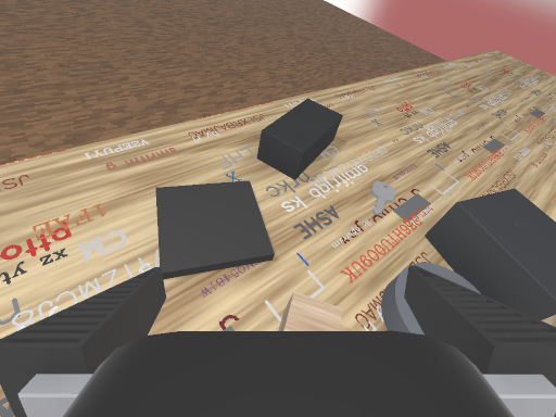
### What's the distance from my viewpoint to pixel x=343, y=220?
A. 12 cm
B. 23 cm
B

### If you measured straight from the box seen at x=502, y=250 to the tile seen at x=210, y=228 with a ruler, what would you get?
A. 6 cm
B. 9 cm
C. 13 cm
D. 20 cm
D

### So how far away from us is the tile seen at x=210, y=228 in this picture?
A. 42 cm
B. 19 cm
B

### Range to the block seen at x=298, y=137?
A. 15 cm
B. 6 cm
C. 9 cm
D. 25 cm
D

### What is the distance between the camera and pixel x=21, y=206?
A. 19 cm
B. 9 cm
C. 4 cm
A

